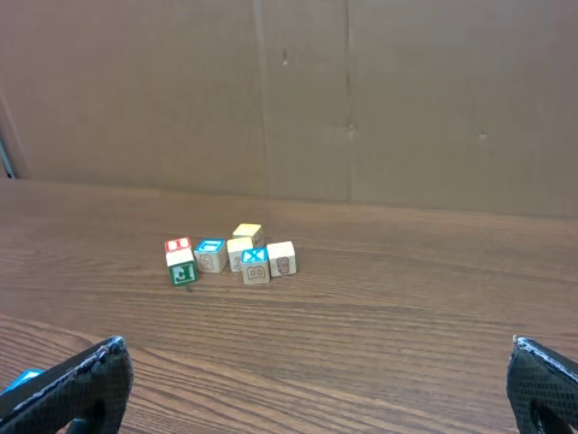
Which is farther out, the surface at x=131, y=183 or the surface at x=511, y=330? The farther one is the surface at x=131, y=183.
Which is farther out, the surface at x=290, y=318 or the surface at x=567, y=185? The farther one is the surface at x=567, y=185.
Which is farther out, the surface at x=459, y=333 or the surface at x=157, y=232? The farther one is the surface at x=157, y=232.
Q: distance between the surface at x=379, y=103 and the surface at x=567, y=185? It's about 28.9 centimetres.
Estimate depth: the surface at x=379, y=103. Estimated at 57.4 centimetres.
